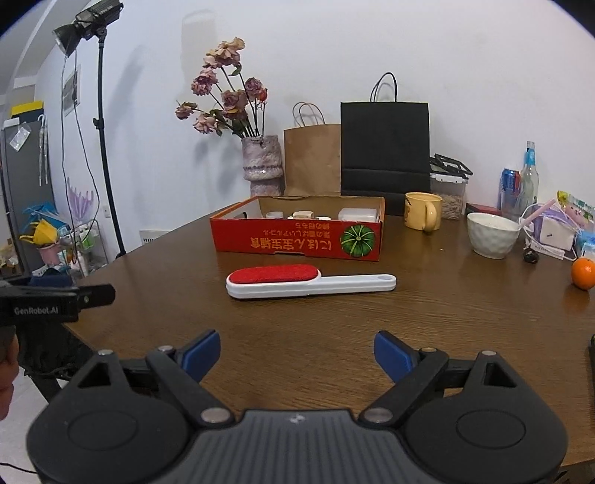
which of point x=513, y=202 and point x=107, y=438 does the camera see from farther away
a. point x=513, y=202
b. point x=107, y=438
a
Please compute the straight-line distance between point x=513, y=202 and point x=392, y=285.
a. 11 inches
b. 22 inches
b
Quick check: how far is point x=107, y=438 from point x=270, y=355?
a. 10 inches
b. 19 inches
c. 5 inches
d. 37 inches
a
Give an estimate of the distance between point x=398, y=178 and point x=217, y=179.
a. 29 inches
b. 54 inches
a
Is point x=392, y=285 further back in the scene than point x=217, y=179?
a. Yes
b. No
b
How far away does point x=398, y=178 sit from the point where this was shot?
a. 19 inches
b. 13 inches
c. 9 inches
d. 28 inches
d
